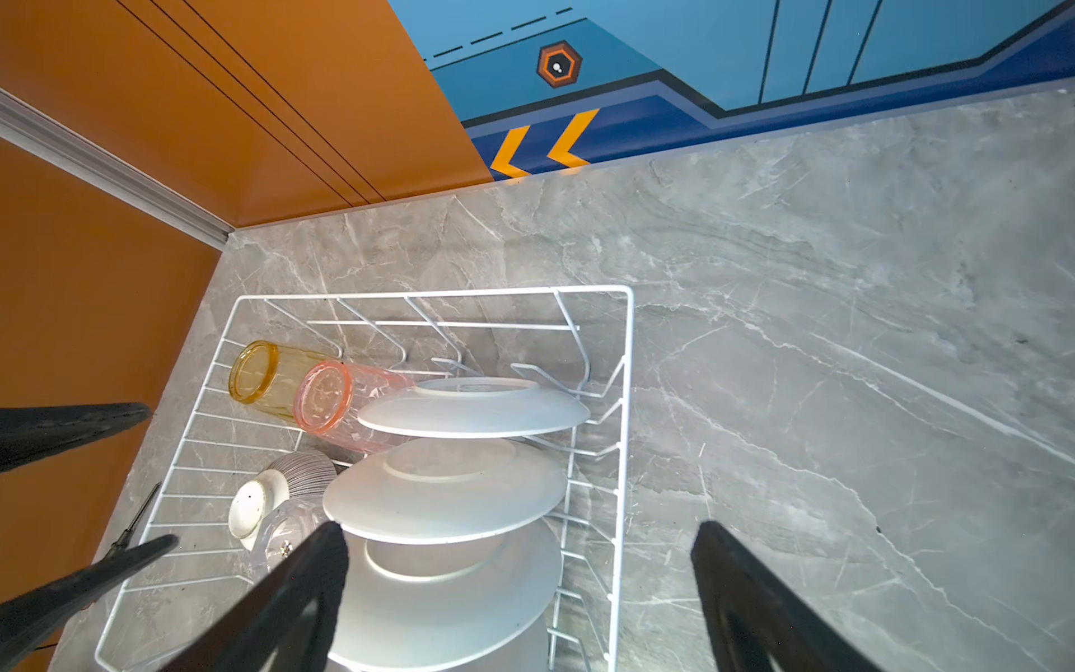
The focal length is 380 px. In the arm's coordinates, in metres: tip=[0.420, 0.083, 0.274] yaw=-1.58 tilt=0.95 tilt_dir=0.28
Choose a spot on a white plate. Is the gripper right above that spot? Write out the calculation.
White plate: at (442, 491)
Going straight down, the gripper lands at: (616, 520)
Gap right in the image ~ -0.103 m
Gap up in the image ~ 0.015 m
Image right, in the arm's axes = (cos(yaw), sin(yaw)) = (cos(-1.58), sin(-1.58)) = (-0.009, -1.000)
Image up, in the arm's axes = (-sin(yaw), cos(yaw)) = (1.000, -0.009)
Move = gap right * image right + gap up * image up = -0.103 * (-0.009, -1.000) + 0.015 * (1.000, -0.009) = (0.016, 0.103) m
New position = tip + move = (0.420, 0.083) + (0.016, 0.103) = (0.436, 0.186) m
Distance to move = sqrt(0.016**2 + 0.103**2) = 0.104 m
Lined up (within 0.02 m)? 0.104 >= 0.02, so no
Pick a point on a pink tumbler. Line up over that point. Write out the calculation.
Pink tumbler: at (341, 386)
Going straight down, the gripper lands at: (616, 520)
Gap right in the image ~ -0.230 m
Gap up in the image ~ 0.099 m
Image right, in the arm's axes = (cos(yaw), sin(yaw)) = (cos(-1.58), sin(-1.58)) = (-0.009, -1.000)
Image up, in the arm's axes = (-sin(yaw), cos(yaw)) = (1.000, -0.009)
Move = gap right * image right + gap up * image up = -0.230 * (-0.009, -1.000) + 0.099 * (1.000, -0.009) = (0.101, 0.229) m
New position = tip + move = (0.420, 0.083) + (0.101, 0.229) = (0.521, 0.312) m
Distance to move = sqrt(0.101**2 + 0.229**2) = 0.250 m
Lined up to begin with (within 0.02 m)? 0.250 >= 0.02, so no
